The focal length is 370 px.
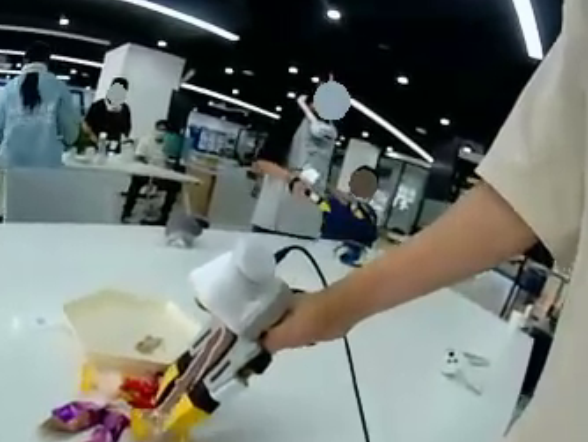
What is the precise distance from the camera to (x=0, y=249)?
656mm

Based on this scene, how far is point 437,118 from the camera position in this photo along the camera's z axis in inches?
219.02

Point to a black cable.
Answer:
(360, 402)

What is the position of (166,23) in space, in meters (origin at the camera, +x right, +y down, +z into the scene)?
(-1.612, -2.957, 4.670)

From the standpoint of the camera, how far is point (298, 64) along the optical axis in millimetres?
5390

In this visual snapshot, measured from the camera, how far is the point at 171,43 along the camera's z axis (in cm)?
523.6

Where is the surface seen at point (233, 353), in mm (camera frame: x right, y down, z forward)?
(-55, 121, 326)

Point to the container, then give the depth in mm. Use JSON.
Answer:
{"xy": [113, 323], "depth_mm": 511}

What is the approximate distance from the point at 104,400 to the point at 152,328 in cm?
19.2

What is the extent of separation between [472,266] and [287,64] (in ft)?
18.726

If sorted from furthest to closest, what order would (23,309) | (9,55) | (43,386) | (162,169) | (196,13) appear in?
(9,55) → (196,13) → (162,169) → (23,309) → (43,386)

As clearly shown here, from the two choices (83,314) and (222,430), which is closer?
(222,430)

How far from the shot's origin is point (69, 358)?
0.402 meters

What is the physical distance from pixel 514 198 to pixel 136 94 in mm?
5661

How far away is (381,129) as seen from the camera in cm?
600.8

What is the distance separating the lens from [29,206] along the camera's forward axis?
3.139ft

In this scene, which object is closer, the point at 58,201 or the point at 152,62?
the point at 58,201

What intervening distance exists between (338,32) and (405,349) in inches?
166.82

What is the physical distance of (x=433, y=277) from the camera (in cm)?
32.8
